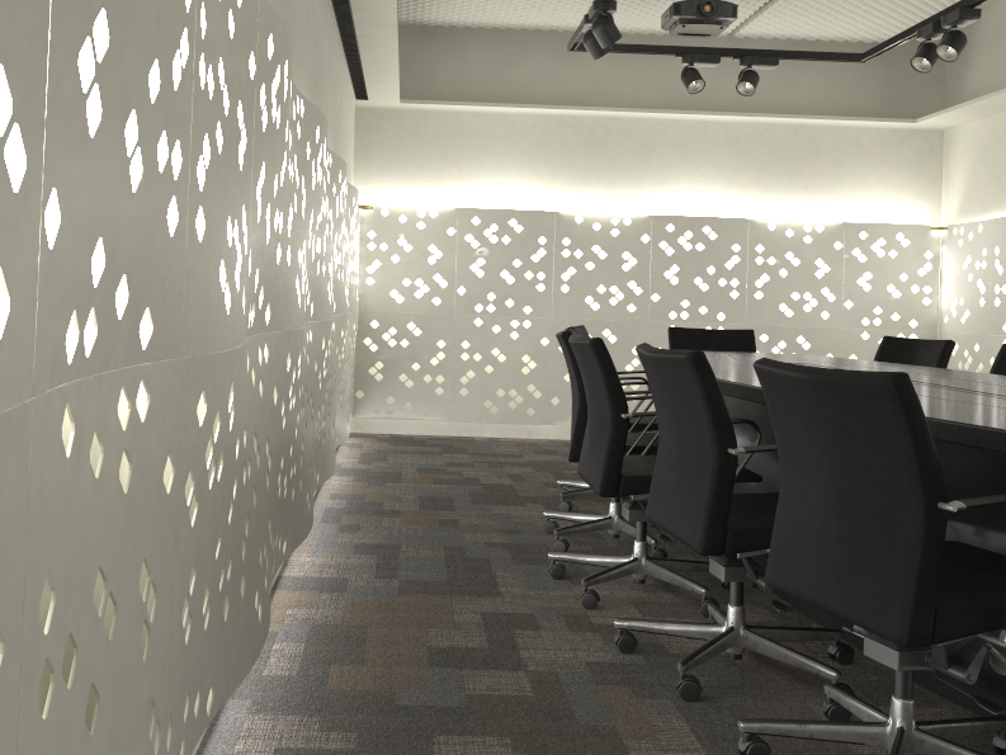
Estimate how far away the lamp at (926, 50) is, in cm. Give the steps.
Edge pixels: (933, 23), (921, 73)
Real size ~ 21.7 cm
Size in pixels = sqrt((933 - 921)**2 + (73 - 23)**2) = 51 px
Focal length ~ 1130 px
Depth = focal length * real size / size in pixels = 1130 * 21.7 / 51 = 480.8 cm
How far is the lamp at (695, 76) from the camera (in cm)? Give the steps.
Edge pixels: (695, 54), (695, 94)
Real size ~ 19.4 cm
Size in pixels = 94 - 54 = 40 px
Depth = focal length * real size / size in pixels = 1130 * 19.4 / 40 = 548.0 cm
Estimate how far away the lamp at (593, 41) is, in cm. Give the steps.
Edge pixels: (584, 32), (602, 56)
Real size ~ 13.0 cm
Size in pixels = sqrt((602 - 584)**2 + (56 - 32)**2) = 30 px
Depth = focal length * real size / size in pixels = 1130 * 13.0 / 30 = 489.7 cm
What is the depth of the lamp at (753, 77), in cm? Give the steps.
Edge pixels: (738, 60), (779, 60)
Real size ~ 19.5 cm
Size in pixels = 779 - 738 = 41 px
Depth = focal length * real size / size in pixels = 1130 * 19.5 / 41 = 537.4 cm
